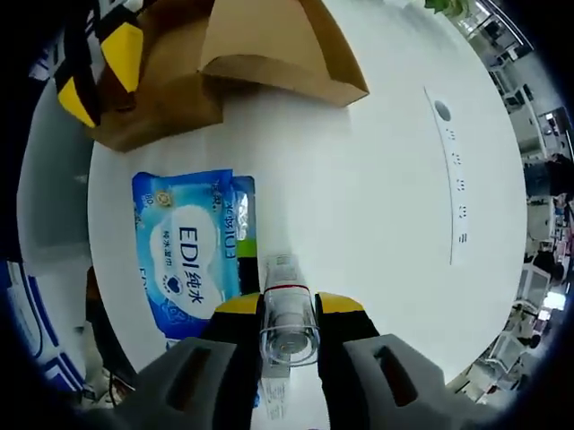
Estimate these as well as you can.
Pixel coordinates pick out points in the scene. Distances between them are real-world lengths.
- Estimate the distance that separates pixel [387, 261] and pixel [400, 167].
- Straight line: 114 millimeters.
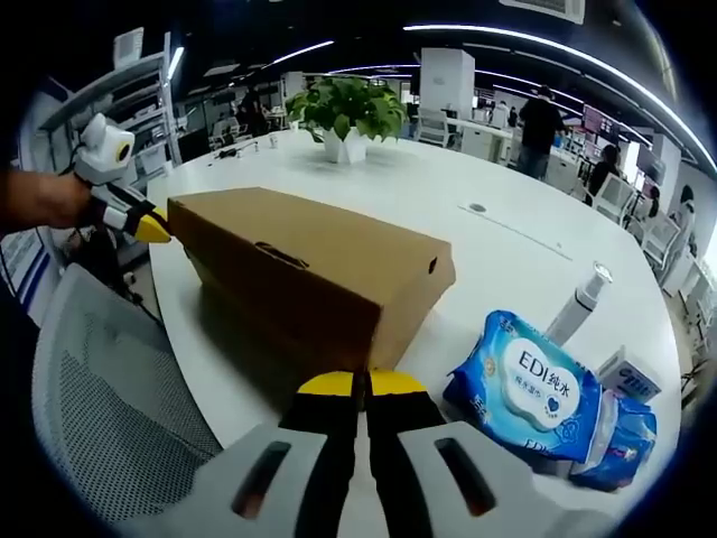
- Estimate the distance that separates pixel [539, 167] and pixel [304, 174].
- Straight line: 2652 millimeters.
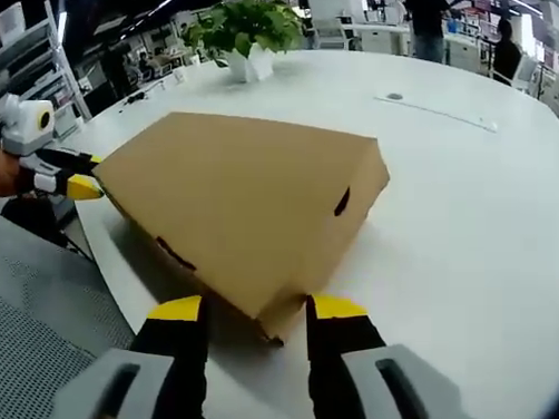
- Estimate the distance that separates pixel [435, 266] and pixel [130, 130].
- Straight line: 805 millimeters.
